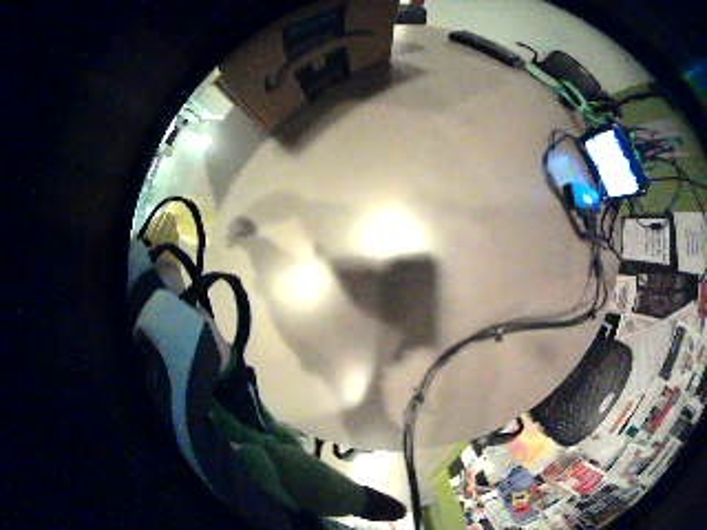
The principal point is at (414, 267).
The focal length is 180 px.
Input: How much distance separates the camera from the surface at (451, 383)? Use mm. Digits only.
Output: 172
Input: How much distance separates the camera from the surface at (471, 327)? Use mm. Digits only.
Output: 172
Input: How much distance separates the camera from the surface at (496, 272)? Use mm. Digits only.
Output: 175
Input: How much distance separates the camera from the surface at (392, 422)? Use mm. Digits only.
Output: 162
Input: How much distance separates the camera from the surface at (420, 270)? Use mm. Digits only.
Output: 163
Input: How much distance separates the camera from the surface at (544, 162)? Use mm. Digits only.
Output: 186
